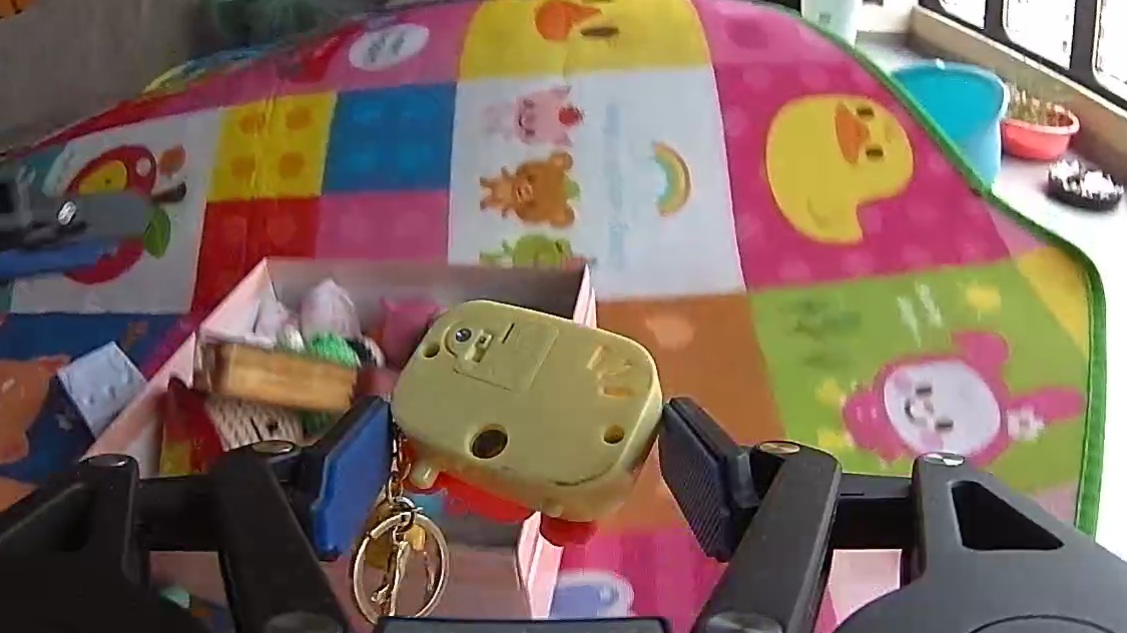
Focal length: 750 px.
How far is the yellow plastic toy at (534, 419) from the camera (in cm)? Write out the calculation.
Real size: about 4.6 cm
Edge pixels: (399, 378), (648, 454)
Size in pixels = sqrt((648 - 399)^2 + (454 - 378)^2) = 260 px
Depth = focal length * real size / size in pixels = 750 * 4.6 / 260 = 13.3 cm
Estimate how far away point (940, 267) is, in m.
0.45
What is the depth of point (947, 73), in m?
1.12
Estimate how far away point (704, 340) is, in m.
0.44
